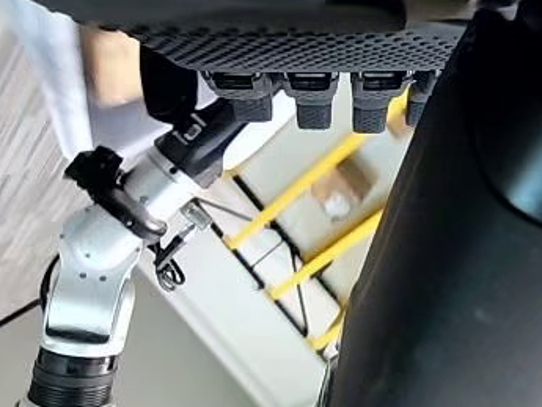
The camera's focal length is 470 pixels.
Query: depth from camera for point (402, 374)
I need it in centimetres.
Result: 7.4
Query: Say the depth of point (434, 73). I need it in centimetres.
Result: 10.8
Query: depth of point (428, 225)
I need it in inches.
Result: 2.5
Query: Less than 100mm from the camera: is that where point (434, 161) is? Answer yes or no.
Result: yes
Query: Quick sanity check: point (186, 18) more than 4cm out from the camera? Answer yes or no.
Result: yes
